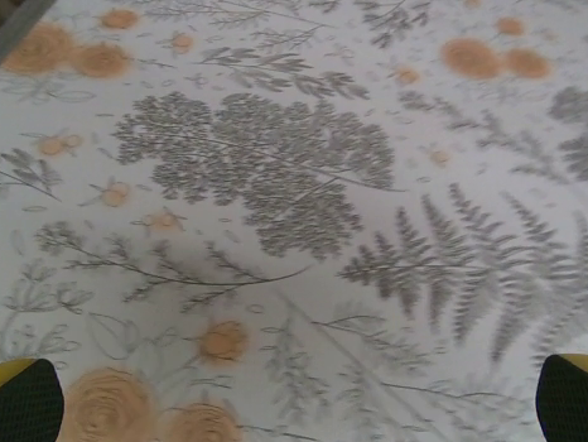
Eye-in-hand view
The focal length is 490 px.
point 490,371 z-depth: 22.7 centimeters
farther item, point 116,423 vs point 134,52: Point 134,52
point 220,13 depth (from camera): 32.8 centimeters
